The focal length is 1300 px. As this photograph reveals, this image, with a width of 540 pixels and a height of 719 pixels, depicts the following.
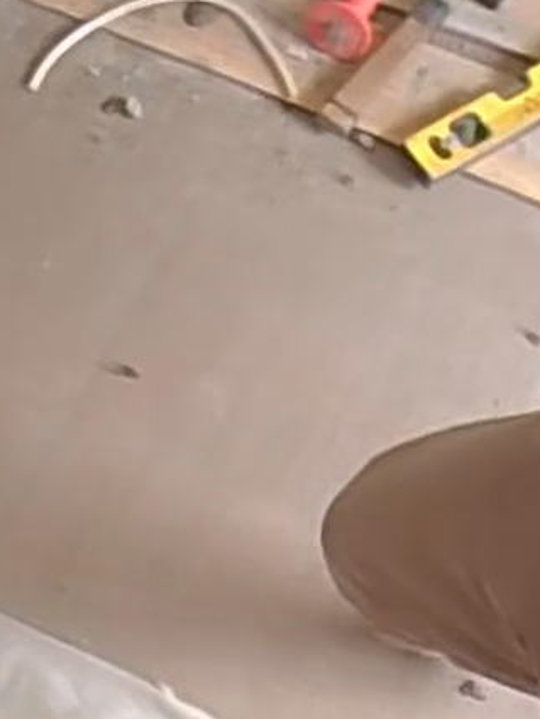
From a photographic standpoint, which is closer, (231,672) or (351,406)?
(231,672)

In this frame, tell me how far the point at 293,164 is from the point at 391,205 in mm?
123

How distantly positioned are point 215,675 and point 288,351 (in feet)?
1.202

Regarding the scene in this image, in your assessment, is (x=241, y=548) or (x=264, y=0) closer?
(x=241, y=548)

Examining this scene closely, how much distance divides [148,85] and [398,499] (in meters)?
0.931

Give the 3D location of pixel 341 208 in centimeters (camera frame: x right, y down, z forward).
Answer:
(8.0, -17.1, 150.2)

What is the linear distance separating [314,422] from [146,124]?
413 millimetres

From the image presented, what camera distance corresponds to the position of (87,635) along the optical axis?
4.195 feet

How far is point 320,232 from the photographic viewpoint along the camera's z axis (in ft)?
4.888

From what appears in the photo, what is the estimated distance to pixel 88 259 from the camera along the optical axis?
1.454 metres

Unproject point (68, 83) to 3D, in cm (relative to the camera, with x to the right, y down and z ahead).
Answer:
(-23.9, -32.7, 153.7)

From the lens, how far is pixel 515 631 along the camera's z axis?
0.639 meters

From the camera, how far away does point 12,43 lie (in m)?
1.537

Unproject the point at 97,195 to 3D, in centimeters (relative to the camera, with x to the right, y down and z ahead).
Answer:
(-19.9, -18.9, 149.4)

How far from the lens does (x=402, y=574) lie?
728mm

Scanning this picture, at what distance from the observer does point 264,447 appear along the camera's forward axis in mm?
1384

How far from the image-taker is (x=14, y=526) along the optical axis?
51.44 inches

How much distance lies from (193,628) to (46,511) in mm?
191

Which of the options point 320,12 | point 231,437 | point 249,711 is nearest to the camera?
point 249,711

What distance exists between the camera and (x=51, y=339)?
1.405m

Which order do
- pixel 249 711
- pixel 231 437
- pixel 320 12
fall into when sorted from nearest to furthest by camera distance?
pixel 249 711 < pixel 231 437 < pixel 320 12

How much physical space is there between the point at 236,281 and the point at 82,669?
0.461 meters

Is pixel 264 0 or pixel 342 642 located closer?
pixel 342 642
